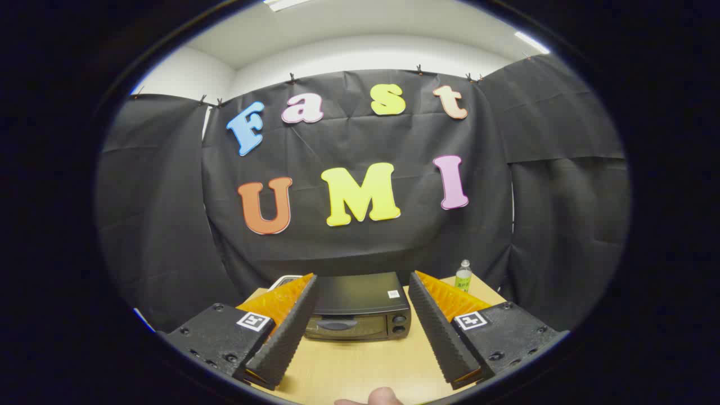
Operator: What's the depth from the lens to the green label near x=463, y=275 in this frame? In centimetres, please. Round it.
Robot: It's about 52 centimetres away.
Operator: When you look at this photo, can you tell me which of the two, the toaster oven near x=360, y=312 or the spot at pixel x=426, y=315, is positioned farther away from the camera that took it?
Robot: I'd go with the toaster oven near x=360, y=312.
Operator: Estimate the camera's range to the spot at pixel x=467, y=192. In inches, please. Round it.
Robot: Looks like 32 inches.
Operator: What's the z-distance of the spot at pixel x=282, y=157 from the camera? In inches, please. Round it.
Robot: Somewhere near 31 inches.
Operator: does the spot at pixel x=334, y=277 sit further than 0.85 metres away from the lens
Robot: No
